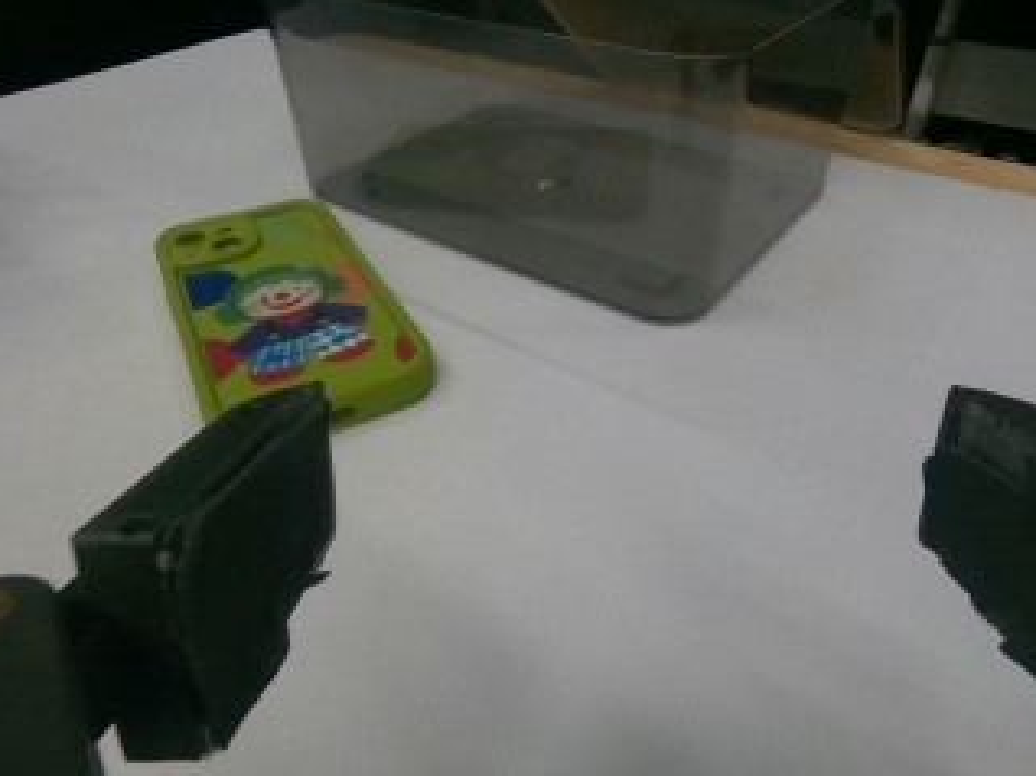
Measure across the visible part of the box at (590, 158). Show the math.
Real span ≈ 24.6 cm
Endpoints: (304, 158), (825, 158)
Span in the image = 825 - 304 = 521 px
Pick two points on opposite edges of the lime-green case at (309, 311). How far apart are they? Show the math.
Real span ≈ 7.4 cm
Endpoints: (183, 348), (386, 290)
Span in the image = √((386 - 183)² + (348 - 290)²) = 211 px
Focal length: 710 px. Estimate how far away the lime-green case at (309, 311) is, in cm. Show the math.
Distance from the camera = focal length · real span / span in the image = 710 · 7.4 / 211 = 24.9 cm
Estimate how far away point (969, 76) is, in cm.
143.5
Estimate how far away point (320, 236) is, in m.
0.31
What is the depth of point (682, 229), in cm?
24.9
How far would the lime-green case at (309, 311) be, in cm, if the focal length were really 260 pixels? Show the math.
Distance from the camera = focal length · real span / span in the image = 260 · 7.4 / 211 = 9.1 cm
